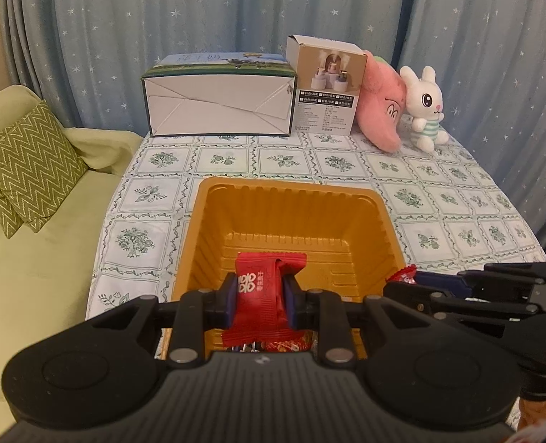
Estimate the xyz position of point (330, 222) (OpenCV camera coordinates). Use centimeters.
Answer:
(7.2, 0.1, 33.0)

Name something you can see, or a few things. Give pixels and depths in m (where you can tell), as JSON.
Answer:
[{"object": "orange plastic tray", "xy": [291, 199], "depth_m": 0.312}, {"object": "red snack packet", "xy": [265, 292], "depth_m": 0.125}, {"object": "pink plush", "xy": [379, 107], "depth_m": 0.495}, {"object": "zigzag cushion", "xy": [23, 164]}, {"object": "small product box", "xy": [324, 89], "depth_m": 0.461}, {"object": "white carton", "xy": [219, 96], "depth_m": 0.433}]

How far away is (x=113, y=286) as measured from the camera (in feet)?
0.849

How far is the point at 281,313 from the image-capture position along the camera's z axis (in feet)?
0.392

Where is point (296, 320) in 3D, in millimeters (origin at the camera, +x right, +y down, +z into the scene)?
(9, 38, 98)

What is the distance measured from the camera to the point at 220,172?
0.413 meters

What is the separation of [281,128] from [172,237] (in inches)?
11.87

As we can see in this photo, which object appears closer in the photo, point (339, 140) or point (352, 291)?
point (352, 291)

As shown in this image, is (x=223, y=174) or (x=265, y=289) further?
(x=223, y=174)

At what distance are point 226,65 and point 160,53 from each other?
0.468 m

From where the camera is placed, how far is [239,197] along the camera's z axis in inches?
12.11

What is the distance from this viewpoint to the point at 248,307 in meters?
0.123

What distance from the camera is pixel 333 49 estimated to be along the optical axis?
0.404 metres

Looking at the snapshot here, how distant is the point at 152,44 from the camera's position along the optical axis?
66.9cm

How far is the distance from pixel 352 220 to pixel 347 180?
123 mm

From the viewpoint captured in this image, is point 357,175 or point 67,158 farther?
point 67,158

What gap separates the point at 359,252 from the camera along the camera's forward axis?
31.4 cm

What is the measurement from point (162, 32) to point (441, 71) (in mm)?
862
